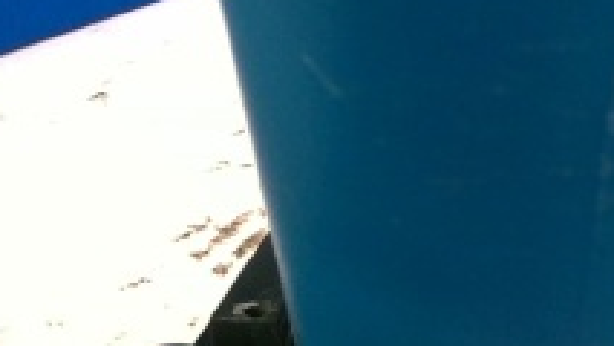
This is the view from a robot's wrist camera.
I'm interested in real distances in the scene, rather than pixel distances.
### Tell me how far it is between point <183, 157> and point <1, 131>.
roughly 0.087 meters

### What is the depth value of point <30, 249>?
roughly 0.227 meters

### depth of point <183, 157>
roughly 0.261 meters

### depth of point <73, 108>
roughly 0.304 meters

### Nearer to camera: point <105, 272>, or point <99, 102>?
point <105, 272>

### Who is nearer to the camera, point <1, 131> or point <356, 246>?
point <356, 246>

